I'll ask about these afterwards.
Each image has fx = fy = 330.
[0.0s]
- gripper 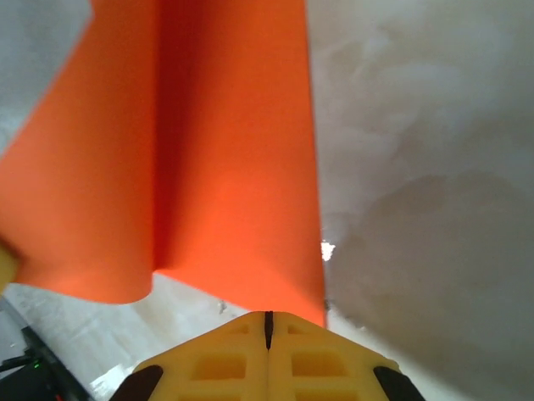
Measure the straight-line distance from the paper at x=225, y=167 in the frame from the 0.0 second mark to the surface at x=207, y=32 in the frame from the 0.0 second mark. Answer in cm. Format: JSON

{"answer_cm": 4.1}

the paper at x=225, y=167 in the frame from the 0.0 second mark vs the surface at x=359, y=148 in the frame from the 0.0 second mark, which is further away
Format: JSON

{"answer": "paper at x=225, y=167 in the frame from the 0.0 second mark"}

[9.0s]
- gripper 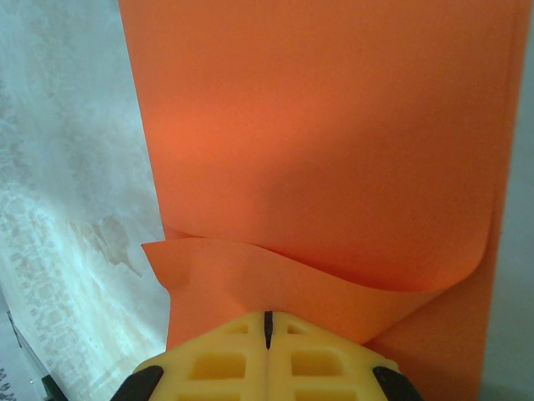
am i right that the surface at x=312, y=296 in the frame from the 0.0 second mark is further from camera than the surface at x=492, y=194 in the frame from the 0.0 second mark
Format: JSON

{"answer": true}

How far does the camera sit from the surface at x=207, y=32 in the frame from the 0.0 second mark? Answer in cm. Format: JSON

{"answer_cm": 10.0}

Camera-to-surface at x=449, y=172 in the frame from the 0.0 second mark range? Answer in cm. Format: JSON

{"answer_cm": 6.9}

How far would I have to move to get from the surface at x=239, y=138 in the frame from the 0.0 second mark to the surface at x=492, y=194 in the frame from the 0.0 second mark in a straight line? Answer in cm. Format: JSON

{"answer_cm": 6.8}

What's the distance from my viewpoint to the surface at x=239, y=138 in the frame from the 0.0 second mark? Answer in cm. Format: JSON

{"answer_cm": 10.3}

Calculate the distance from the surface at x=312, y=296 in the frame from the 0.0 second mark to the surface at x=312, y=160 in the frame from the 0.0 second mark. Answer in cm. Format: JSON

{"answer_cm": 4.2}

